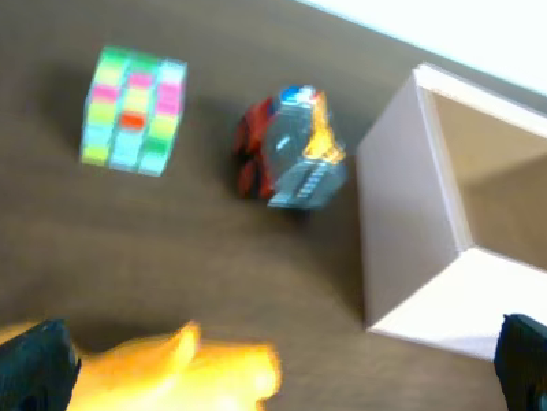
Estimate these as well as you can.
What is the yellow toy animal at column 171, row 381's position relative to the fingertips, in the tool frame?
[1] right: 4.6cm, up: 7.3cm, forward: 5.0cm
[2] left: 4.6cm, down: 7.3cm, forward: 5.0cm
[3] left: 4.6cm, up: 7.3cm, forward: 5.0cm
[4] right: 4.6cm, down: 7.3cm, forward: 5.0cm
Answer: [2]
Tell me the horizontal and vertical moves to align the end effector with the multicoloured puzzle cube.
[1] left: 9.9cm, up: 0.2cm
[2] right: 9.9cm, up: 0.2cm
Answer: [1]
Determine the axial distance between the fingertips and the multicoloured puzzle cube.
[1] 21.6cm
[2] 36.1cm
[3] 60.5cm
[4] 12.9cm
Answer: [1]
